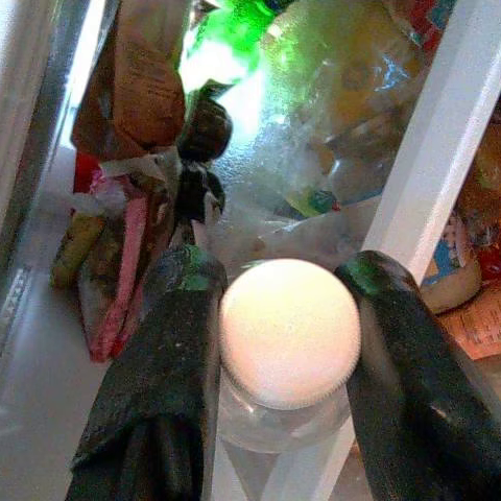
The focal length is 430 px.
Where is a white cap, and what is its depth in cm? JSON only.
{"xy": [288, 313], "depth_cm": 8.1}
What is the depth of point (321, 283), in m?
0.08
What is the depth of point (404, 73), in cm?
30.2
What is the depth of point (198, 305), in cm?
7.5
